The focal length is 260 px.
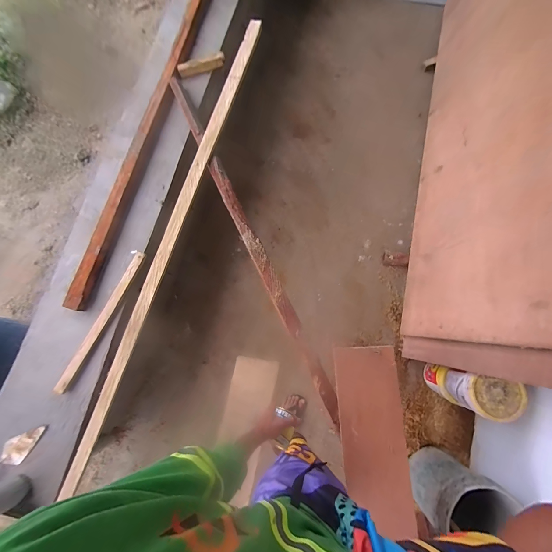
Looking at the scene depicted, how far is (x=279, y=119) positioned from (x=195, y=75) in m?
0.553

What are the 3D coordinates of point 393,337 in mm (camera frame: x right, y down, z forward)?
(627, 326, 1379)

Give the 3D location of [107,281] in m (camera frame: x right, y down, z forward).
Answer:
(-0.670, 0.020, 1.025)

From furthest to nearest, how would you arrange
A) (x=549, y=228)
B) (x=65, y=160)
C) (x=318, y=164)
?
(x=65, y=160), (x=318, y=164), (x=549, y=228)

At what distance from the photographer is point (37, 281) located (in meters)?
1.628

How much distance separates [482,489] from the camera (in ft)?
2.949

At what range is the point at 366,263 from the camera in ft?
4.777

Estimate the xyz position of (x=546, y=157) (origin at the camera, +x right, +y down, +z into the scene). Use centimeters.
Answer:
(88.2, -38.4, 84.1)

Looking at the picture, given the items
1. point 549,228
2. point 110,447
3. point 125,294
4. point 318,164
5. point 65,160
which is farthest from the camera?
point 65,160

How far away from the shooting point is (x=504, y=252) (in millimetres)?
911

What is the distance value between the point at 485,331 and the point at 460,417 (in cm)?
67.7

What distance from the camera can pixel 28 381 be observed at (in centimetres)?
95.4

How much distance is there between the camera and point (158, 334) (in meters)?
1.408

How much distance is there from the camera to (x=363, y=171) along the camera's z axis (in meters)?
1.571

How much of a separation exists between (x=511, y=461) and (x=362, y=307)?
869 millimetres

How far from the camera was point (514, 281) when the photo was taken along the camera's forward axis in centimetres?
85.1

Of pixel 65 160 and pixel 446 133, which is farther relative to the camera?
pixel 65 160

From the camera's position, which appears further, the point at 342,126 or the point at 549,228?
the point at 342,126

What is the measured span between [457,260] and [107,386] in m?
1.428

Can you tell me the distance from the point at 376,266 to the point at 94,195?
56.03 inches

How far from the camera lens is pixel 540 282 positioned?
0.772 m

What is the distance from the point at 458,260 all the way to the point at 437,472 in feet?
2.906

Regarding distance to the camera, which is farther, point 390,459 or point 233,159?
point 233,159
